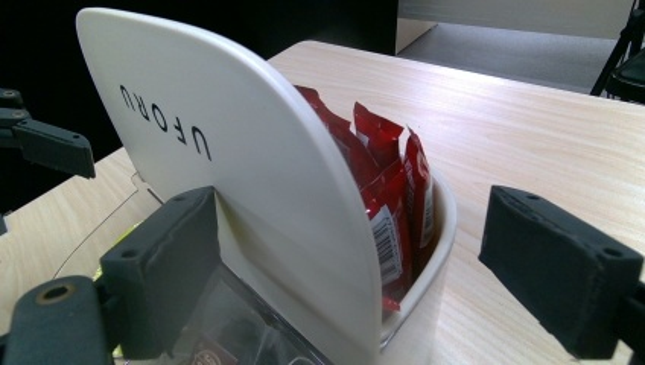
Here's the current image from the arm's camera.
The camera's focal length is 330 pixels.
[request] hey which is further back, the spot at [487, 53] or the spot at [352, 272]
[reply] The spot at [487, 53]
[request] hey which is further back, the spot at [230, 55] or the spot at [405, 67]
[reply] The spot at [405, 67]
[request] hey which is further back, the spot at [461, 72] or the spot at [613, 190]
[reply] The spot at [461, 72]
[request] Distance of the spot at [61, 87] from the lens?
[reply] 67.4cm
